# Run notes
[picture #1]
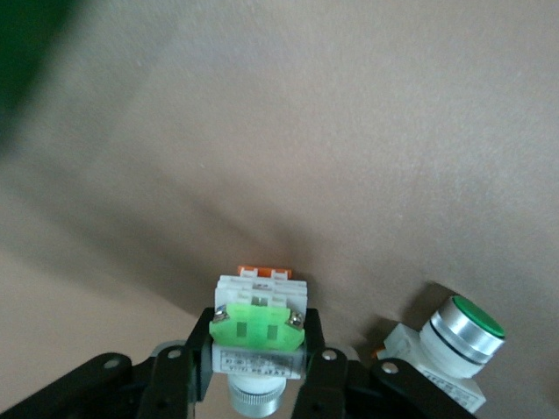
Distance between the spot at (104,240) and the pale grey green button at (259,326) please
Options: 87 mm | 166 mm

87 mm

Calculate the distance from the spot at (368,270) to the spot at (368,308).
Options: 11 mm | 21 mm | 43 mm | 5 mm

21 mm

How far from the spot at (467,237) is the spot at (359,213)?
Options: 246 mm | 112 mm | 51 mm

51 mm

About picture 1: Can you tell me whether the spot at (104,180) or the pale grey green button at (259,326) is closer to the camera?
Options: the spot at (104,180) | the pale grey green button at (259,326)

the pale grey green button at (259,326)

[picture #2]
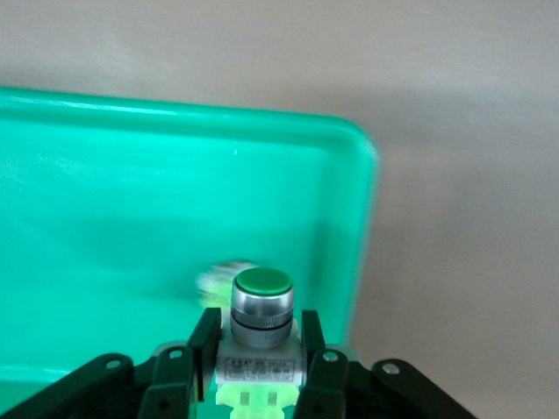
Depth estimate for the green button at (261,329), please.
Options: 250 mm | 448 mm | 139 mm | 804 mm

139 mm

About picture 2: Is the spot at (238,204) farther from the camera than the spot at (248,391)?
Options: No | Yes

Yes

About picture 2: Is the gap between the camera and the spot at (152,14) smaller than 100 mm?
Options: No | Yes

No

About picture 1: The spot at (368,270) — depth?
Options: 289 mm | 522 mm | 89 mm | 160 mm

160 mm

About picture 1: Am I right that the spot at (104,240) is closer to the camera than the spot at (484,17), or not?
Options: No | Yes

No

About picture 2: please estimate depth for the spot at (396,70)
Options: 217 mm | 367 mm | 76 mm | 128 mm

217 mm

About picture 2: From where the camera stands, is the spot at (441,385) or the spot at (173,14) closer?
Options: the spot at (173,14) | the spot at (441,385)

the spot at (173,14)

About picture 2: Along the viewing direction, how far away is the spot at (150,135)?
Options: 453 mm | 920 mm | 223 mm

223 mm

